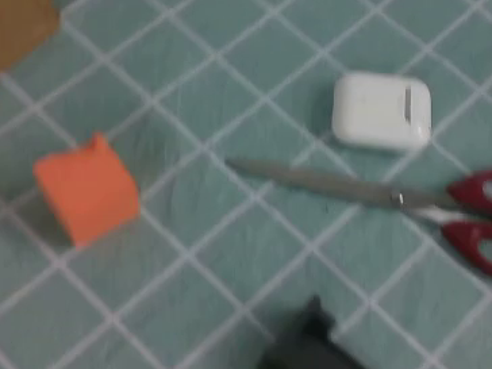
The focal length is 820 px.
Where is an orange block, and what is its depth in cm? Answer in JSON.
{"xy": [88, 188], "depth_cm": 39.3}
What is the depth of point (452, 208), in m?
0.437
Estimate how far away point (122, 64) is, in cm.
46.6
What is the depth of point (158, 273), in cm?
41.0
